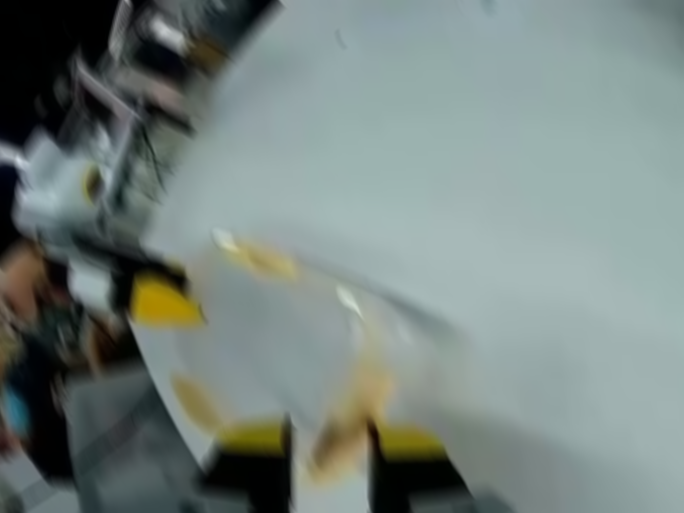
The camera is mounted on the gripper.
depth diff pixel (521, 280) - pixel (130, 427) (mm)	-170
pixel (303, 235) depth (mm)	262
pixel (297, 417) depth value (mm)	197
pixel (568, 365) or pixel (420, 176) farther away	pixel (420, 176)
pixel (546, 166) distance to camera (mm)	151
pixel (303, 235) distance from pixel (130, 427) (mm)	396
